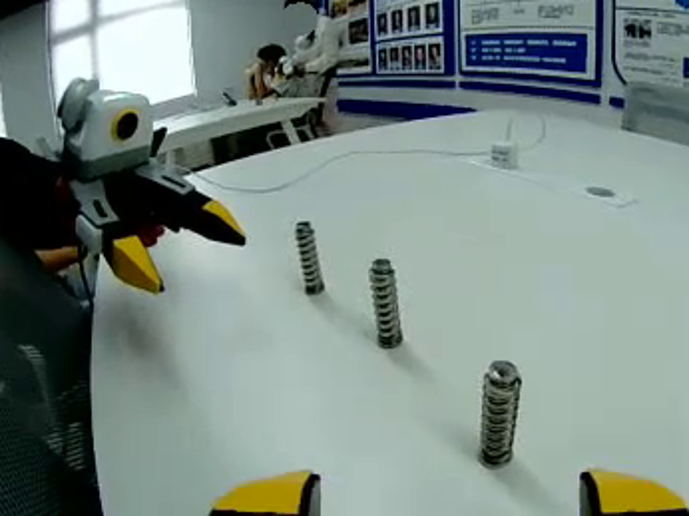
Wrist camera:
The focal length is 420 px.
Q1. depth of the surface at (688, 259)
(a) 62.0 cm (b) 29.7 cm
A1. (b) 29.7 cm

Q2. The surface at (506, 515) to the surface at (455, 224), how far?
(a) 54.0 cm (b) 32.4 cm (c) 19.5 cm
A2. (b) 32.4 cm

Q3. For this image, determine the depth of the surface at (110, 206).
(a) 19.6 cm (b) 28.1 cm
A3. (b) 28.1 cm

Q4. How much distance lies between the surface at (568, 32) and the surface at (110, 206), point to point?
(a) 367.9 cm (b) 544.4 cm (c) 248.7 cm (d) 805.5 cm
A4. (c) 248.7 cm

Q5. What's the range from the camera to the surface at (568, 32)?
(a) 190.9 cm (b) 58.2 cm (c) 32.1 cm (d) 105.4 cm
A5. (a) 190.9 cm

